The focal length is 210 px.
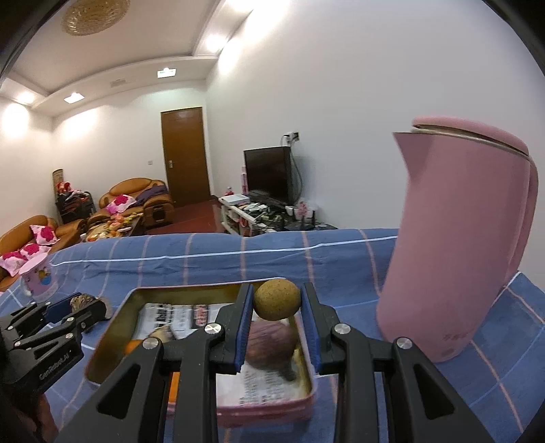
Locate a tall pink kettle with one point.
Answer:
(456, 245)

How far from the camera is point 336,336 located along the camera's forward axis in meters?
0.07

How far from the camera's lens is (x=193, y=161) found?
3960 mm

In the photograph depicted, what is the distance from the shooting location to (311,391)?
0.11 m

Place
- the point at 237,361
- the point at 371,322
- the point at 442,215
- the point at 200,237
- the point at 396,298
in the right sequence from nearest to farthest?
1. the point at 237,361
2. the point at 442,215
3. the point at 396,298
4. the point at 371,322
5. the point at 200,237

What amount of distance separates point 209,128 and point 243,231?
296.1cm

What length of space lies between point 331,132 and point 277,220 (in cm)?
70.9

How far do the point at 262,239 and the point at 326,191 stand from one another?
1.18 m

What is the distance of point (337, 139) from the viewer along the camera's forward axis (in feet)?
3.83

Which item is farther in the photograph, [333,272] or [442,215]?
[333,272]

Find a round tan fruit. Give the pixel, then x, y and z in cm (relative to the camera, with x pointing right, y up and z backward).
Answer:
(278, 299), at (0.2, -3.5, -11.0)

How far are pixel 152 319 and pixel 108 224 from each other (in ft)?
7.21

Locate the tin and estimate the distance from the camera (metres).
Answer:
(113, 325), 0.161 metres

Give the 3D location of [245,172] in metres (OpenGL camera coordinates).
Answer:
(-0.337, 0.705, -2.290)

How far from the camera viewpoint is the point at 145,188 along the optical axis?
324.2cm

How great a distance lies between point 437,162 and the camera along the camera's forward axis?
0.350ft

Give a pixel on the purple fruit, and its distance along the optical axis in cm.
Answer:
(271, 344), 15.1 cm

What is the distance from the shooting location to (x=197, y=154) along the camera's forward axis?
12.974 feet

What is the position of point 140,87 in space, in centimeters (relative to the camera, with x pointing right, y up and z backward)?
(-274.2, 300.9, -280.1)

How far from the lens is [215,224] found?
2985mm

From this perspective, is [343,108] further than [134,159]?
No
